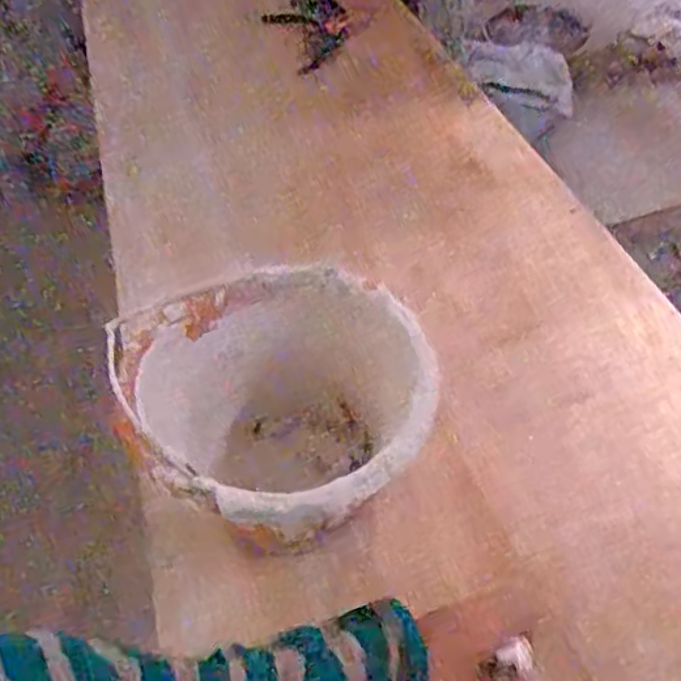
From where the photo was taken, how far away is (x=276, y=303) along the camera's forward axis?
0.687 m

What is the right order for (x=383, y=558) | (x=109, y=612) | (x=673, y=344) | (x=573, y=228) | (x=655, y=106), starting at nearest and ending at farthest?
(x=109, y=612) → (x=383, y=558) → (x=673, y=344) → (x=573, y=228) → (x=655, y=106)

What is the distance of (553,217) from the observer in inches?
38.09

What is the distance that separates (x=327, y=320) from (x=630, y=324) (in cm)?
36.7

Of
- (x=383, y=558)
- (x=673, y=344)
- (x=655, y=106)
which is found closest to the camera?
(x=383, y=558)

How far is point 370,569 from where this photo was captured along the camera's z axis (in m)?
0.679

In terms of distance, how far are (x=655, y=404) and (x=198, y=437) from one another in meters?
0.451

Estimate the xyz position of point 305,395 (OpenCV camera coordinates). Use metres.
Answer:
(-0.034, 0.053, 0.743)

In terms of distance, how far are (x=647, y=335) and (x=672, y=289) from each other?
48.3 cm

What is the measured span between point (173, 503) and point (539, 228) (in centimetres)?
60.5

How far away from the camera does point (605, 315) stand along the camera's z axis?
0.861 m

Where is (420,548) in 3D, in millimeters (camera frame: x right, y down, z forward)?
(70, 183, 679)

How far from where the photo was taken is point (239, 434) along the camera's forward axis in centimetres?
74.9

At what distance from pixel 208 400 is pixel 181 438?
0.151 feet

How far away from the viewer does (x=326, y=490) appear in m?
0.538

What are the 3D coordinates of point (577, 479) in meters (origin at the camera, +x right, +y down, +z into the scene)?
(0.216, 0.127, 0.704)

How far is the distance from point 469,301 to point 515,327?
0.059m

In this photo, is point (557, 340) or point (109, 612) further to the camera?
point (557, 340)

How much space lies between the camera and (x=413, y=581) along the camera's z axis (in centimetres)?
67.4

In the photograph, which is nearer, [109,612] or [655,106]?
[109,612]

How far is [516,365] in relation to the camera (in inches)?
31.44

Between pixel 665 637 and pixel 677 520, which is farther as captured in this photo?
pixel 677 520

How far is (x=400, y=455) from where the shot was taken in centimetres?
54.7
